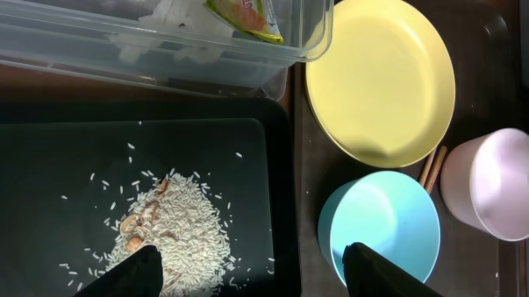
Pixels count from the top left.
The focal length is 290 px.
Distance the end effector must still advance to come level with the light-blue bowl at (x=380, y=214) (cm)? The approach-axis offset between the TCP and the light-blue bowl at (x=380, y=214) is 16.8 centimeters.
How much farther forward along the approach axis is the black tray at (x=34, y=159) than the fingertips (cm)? For the fingertips to be even with the black tray at (x=34, y=159), the arm must advance 13.3 centimeters.
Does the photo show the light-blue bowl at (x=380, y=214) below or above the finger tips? The light-blue bowl at (x=380, y=214) appears above the finger tips in the photo.
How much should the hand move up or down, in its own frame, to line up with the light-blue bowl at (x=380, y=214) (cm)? In the end effector's frame, the vertical correction needed to align with the light-blue bowl at (x=380, y=214) is 10.9 centimeters down.
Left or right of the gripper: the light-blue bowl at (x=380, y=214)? To center on the light-blue bowl at (x=380, y=214), the arm must translate right.
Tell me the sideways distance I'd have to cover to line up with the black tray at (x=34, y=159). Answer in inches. Lining my fingers up with the black tray at (x=34, y=159) takes a sideways move of 6.8 inches to the left.
